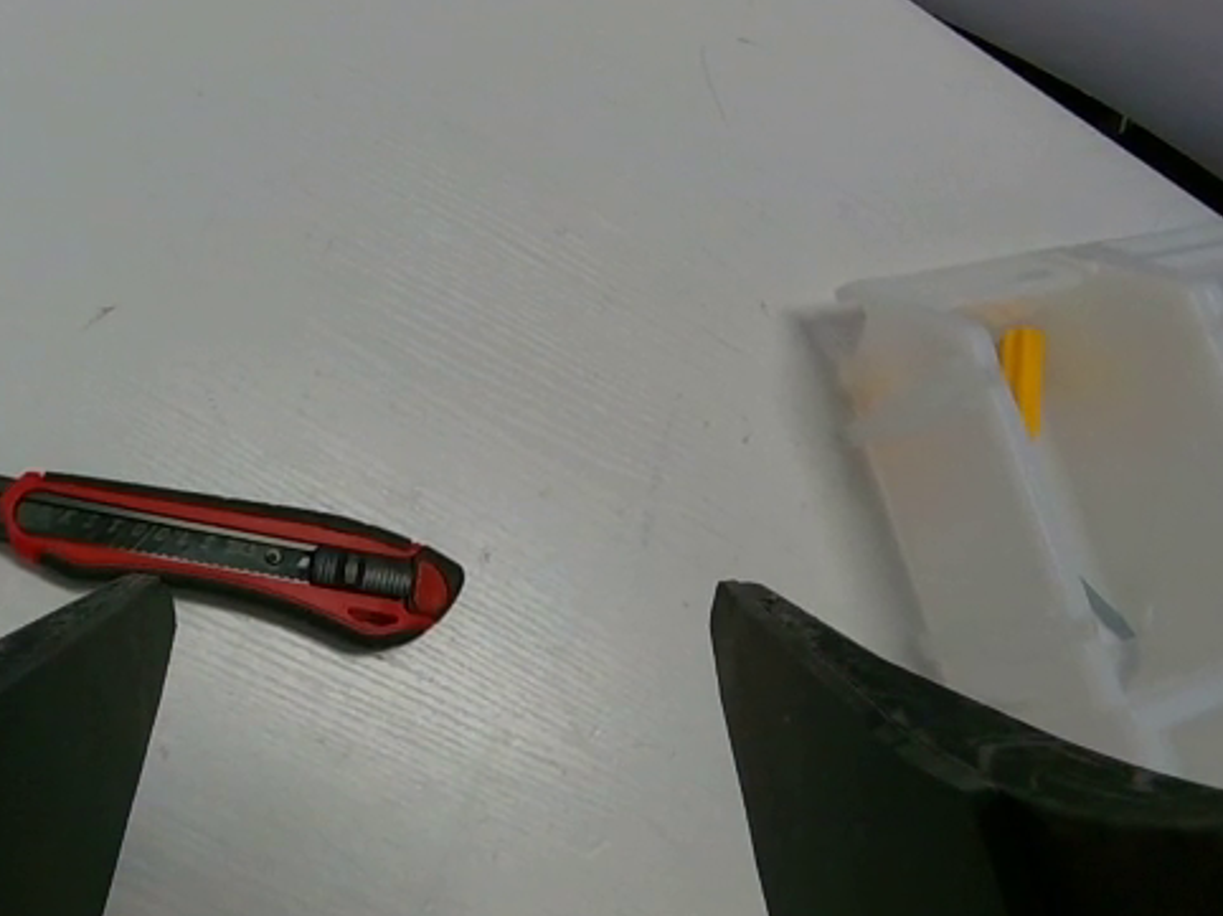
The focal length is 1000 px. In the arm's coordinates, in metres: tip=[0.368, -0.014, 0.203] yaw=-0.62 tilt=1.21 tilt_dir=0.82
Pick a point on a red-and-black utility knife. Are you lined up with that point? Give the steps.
Red-and-black utility knife: pixel (359, 582)
Going straight down, the gripper lands at: (269, 710)
Error right in the picture ≈ 0.023 m
Error up in the picture ≈ 0.038 m
Picture right, in the arm's axes = (cos(yaw), sin(yaw)) = (cos(-0.62), sin(-0.62)) = (0.814, -0.581)
Picture up, in the arm's axes = (-sin(yaw), cos(yaw)) = (0.581, 0.814)
Move = error right * picture right + error up * picture up = 0.023 * (0.814, -0.581) + 0.038 * (0.581, 0.814) = (0.041, 0.018) m
Target = tip + move = (0.368, -0.014) + (0.041, 0.018) = (0.409, 0.004) m
Length of the move = sqrt(0.041^2 + 0.018^2) = 0.045 m
Lined up (within 0.02 m)? 0.045 >= 0.02, so no
